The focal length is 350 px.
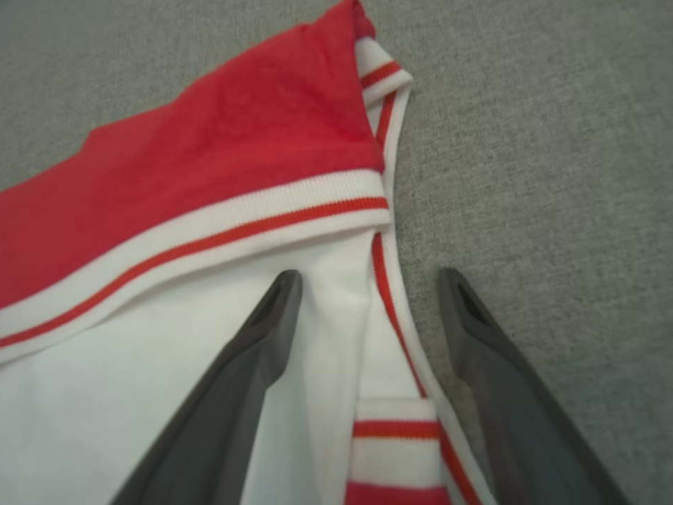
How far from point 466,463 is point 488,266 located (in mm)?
51

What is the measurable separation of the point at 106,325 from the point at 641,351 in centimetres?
16.3

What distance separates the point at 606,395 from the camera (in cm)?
7.9

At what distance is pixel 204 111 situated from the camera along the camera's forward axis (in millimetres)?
121

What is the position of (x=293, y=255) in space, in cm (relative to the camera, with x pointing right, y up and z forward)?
(-1.3, -0.1, 10.8)

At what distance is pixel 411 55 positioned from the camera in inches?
4.60

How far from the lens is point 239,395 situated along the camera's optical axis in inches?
2.75

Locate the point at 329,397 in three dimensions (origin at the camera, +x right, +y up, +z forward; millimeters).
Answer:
(-2, -39, 94)

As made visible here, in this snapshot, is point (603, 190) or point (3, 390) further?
point (3, 390)

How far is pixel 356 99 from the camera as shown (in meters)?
0.107

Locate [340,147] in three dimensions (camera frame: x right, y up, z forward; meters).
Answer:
(0.001, 0.032, 0.106)

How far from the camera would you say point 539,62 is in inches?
4.05

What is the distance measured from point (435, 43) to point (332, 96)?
43 millimetres

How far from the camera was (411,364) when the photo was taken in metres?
0.092

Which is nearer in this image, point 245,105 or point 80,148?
point 245,105

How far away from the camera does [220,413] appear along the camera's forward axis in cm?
6.6

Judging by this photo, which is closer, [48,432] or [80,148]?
[48,432]

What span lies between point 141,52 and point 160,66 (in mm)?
19

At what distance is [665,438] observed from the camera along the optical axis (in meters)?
0.074

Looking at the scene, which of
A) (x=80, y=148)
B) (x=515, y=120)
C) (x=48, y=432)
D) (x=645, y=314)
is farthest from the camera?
(x=80, y=148)

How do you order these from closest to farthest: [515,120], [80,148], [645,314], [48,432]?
[645,314], [515,120], [48,432], [80,148]

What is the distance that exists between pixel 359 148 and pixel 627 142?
7.5 cm

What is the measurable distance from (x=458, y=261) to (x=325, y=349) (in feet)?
0.147
